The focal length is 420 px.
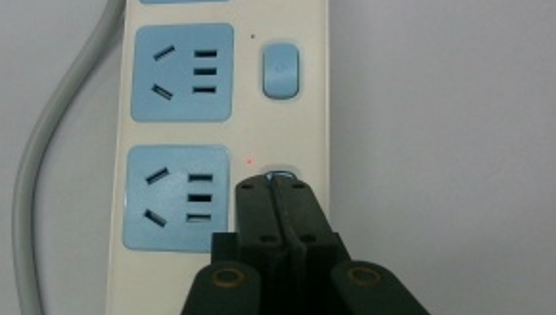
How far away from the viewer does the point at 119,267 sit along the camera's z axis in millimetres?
127

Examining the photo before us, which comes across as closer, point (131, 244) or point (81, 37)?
point (131, 244)

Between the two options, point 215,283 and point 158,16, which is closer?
point 215,283

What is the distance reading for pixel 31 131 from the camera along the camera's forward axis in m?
0.163

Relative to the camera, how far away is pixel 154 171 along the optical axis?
0.435 feet

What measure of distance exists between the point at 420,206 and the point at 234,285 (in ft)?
0.351

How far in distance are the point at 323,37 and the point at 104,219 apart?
107mm

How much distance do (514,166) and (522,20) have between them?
5.7 cm

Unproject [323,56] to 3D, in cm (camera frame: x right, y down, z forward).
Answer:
(1.4, -3.2, 13.9)

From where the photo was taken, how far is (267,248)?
0.078 meters

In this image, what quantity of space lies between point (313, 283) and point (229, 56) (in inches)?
3.43

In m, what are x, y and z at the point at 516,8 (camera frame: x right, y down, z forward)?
(0.090, -0.056, 0.172)

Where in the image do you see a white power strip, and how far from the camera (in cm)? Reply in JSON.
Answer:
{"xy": [221, 123], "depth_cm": 13.5}

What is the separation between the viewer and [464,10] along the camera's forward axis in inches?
6.77

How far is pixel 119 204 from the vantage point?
0.430ft

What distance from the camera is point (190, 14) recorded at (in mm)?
143

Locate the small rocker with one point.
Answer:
[280,175]

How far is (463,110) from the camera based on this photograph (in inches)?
6.47

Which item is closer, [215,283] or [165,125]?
[215,283]
